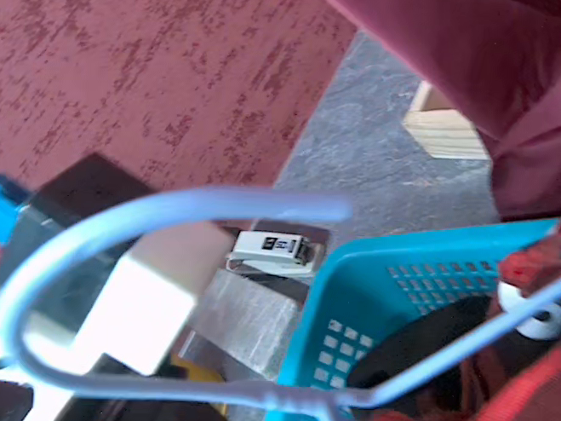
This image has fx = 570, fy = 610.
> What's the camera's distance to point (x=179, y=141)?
Roughly 0.748 m from the viewpoint.
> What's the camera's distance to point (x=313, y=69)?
Roughly 0.836 m from the viewpoint.
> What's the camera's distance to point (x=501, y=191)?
Roughly 0.310 m from the viewpoint.
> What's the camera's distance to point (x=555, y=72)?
Roughly 0.278 m from the viewpoint.
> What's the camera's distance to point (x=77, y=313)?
Roughly 0.155 m from the viewpoint.
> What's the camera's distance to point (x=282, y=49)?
Roughly 0.804 m from the viewpoint.
